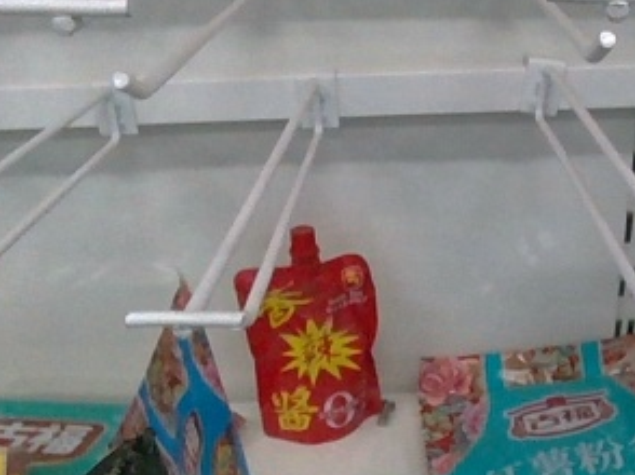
Can you tell how far the small red pouch at (x=312, y=337) is from the camera (cm)? Number only. -> 63.4
Is the small red pouch at (x=312, y=337) small enough across to fit a 23 centimeters opening? -> Yes
